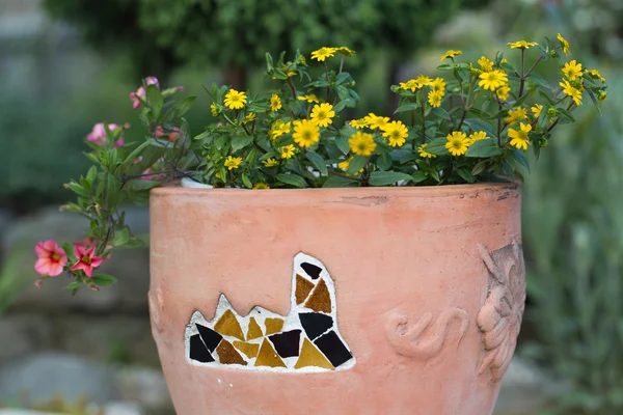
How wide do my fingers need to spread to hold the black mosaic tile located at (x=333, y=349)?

0.6 inches

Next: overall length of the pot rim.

10.8 inches

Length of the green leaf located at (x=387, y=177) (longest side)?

1.3 inches

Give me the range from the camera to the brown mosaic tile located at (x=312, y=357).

32.1 inches

